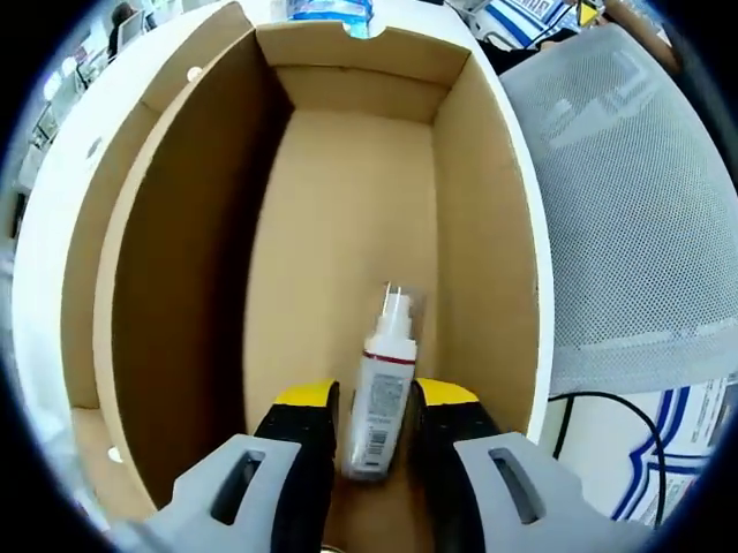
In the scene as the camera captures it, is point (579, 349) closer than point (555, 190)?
Yes

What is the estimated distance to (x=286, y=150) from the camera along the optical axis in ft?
0.527

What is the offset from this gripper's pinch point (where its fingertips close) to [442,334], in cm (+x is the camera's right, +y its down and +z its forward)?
(4.3, -1.2, 2.4)

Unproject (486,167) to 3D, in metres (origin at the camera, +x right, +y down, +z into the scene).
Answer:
(0.056, -0.055, 0.108)

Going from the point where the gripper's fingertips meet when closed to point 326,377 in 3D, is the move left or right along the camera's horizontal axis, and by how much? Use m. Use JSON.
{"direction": "left", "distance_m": 0.029}

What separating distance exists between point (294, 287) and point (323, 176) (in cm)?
8.1

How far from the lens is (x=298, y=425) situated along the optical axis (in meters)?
0.067

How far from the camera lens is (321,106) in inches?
6.66

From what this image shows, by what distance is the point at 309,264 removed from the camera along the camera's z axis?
149 millimetres

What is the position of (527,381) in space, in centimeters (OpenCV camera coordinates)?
(5.5, 3.9, 7.1)

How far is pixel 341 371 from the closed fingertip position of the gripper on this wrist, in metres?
0.028

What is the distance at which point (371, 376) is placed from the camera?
10.5 centimetres

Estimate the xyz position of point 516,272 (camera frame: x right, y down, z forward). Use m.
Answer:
(0.055, -0.001, 0.087)

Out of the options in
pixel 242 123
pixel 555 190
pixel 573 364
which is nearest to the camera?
pixel 242 123

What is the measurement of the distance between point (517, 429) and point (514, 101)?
38.3 cm

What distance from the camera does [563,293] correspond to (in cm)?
19.5

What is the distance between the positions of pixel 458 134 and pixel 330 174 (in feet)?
0.310

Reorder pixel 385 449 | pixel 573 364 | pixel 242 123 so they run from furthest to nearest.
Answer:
pixel 573 364, pixel 242 123, pixel 385 449

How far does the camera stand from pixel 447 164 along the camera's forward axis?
6.15 inches

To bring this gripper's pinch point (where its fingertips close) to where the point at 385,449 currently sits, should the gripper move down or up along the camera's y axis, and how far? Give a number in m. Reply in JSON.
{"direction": "down", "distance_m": 0.031}

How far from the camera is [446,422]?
0.069 meters

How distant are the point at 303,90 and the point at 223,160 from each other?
0.308 ft

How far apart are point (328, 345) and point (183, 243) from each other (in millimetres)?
101

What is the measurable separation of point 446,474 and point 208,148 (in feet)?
0.562

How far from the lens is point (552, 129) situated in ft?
0.678

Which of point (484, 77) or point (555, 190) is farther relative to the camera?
point (555, 190)

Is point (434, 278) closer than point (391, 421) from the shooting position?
No
